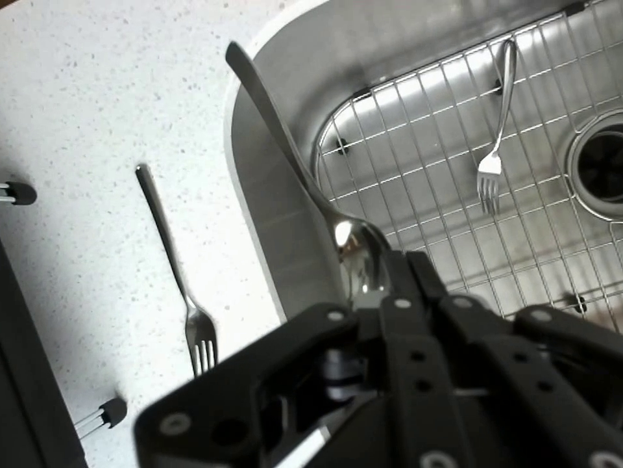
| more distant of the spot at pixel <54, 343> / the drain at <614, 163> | The drain at <614, 163> |
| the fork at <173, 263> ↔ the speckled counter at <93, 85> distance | 156 mm |
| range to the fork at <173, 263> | 377 mm |
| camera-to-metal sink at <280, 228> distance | 427 mm |
